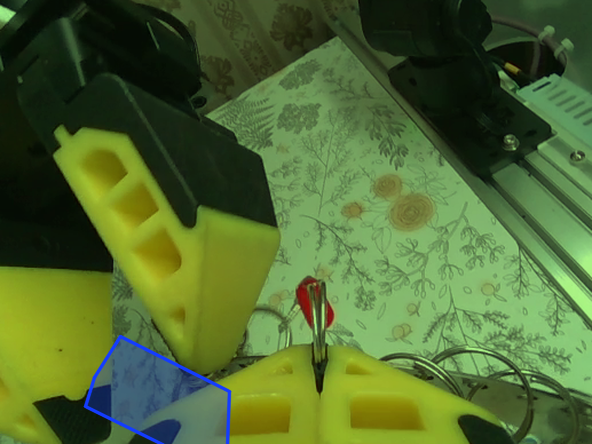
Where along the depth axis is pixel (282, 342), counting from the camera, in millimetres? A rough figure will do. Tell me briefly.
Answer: 363 mm.
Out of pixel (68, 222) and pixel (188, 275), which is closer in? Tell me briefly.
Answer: Pretty sure it's pixel (188, 275).
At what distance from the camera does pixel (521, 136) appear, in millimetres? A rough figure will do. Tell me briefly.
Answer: I'd say 359 mm.
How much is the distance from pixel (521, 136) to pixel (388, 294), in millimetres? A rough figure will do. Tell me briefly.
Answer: Best guess: 172 mm.
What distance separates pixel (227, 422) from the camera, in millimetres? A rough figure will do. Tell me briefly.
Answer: Roughly 70 mm from the viewpoint.
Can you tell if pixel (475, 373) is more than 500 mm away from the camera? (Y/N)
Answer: N
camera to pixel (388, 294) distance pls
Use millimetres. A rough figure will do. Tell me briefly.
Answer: It's 343 mm away.
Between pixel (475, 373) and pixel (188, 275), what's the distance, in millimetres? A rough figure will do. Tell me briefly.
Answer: 242 mm or so.
